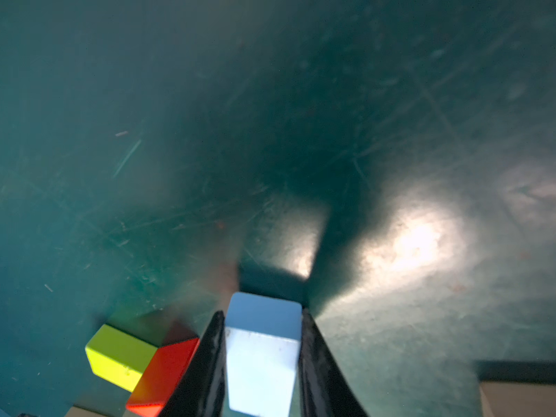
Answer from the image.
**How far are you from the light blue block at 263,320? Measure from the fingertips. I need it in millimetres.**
My estimate: 18mm.

